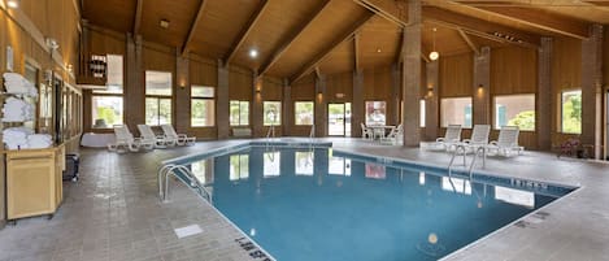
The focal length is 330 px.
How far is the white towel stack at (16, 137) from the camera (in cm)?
340.5
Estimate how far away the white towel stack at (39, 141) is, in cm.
358.3
